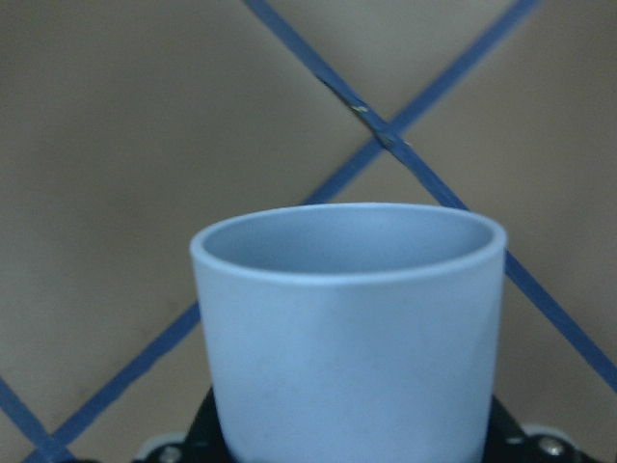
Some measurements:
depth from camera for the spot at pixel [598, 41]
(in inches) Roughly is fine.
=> ~10 inches
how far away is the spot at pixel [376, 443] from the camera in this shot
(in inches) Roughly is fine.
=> ~5 inches
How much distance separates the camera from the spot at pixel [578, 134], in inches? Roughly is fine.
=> ~10 inches
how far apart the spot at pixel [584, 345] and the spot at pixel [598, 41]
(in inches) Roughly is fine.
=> ~7 inches
